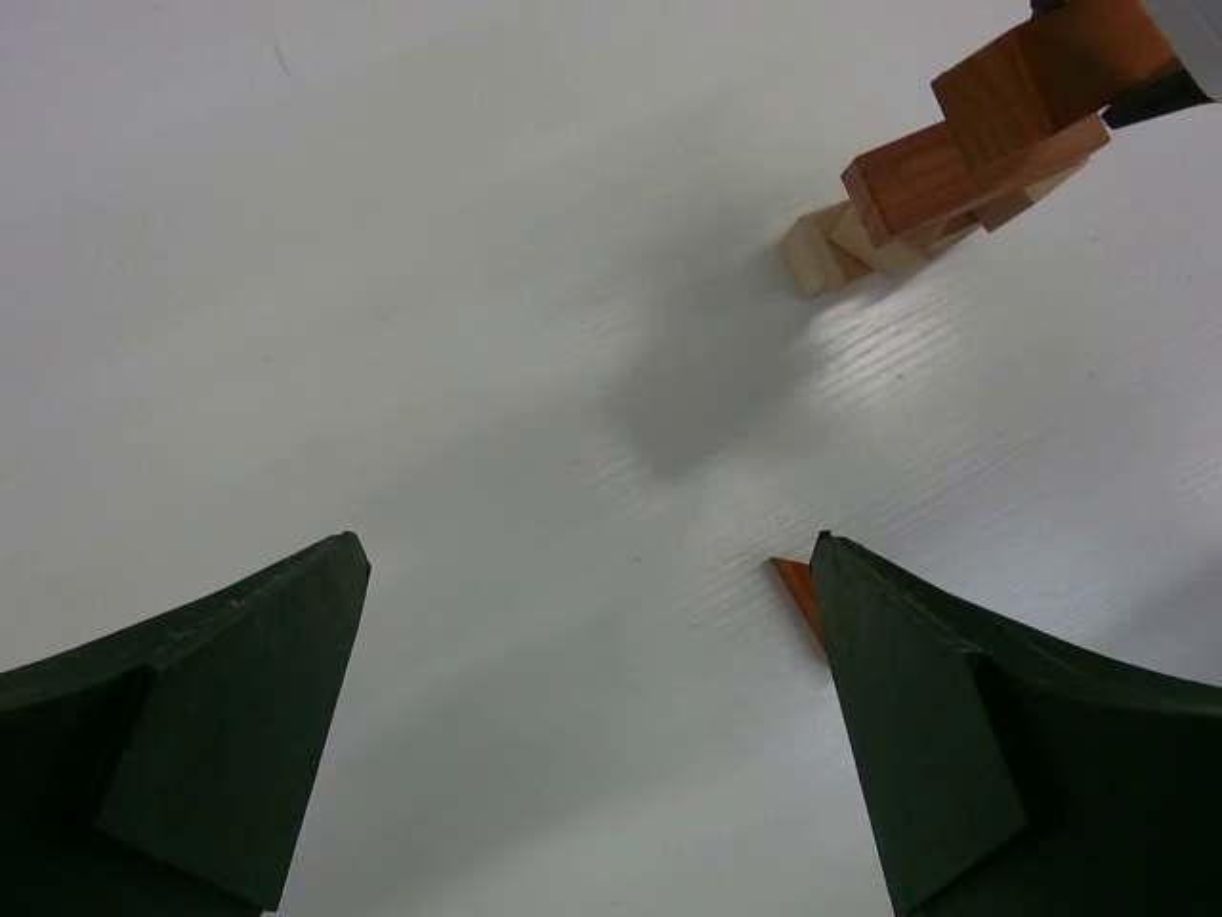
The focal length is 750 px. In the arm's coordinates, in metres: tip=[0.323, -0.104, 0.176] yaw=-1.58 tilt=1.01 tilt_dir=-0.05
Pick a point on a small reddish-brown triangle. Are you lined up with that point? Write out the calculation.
Small reddish-brown triangle: pixel (795, 574)
Where the gripper would land if lowered vertically: (577, 560)
Offset right in the image ≈ 0.092 m
Offset up in the image ≈ -0.006 m
Image right, in the arm's axes = (cos(yaw), sin(yaw)) = (cos(-1.58), sin(-1.58)) = (-0.009, -1.000)
Image up, in the arm's axes = (-sin(yaw), cos(yaw)) = (1.000, -0.009)
Move = offset right × image right + offset up × image up = 0.092 × (-0.009, -1.000) + (-0.006) × (1.000, -0.009) = (-0.007, -0.092) m
Goal = tip + move = (0.323, -0.104) + (-0.007, -0.092) = (0.316, -0.196) m
Length of the move = √((-0.007)² + (-0.092)²) = 0.092 m
Lined up (within 0.02 m)? 0.092 ≥ 0.02, so no
